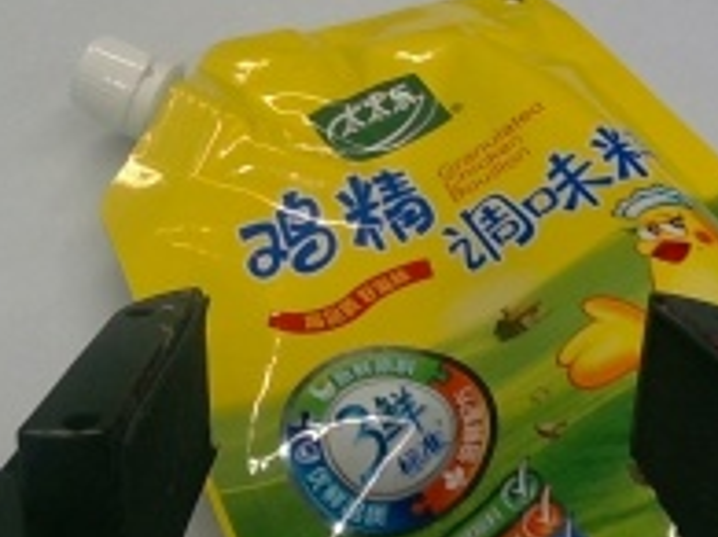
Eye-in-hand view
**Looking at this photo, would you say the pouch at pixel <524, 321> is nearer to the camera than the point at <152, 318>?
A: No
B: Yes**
A

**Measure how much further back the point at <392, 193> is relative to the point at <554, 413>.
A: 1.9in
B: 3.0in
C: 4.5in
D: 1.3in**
A

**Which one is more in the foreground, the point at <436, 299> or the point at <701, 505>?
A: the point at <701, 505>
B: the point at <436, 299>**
A

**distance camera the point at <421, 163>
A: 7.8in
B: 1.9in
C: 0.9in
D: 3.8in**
A

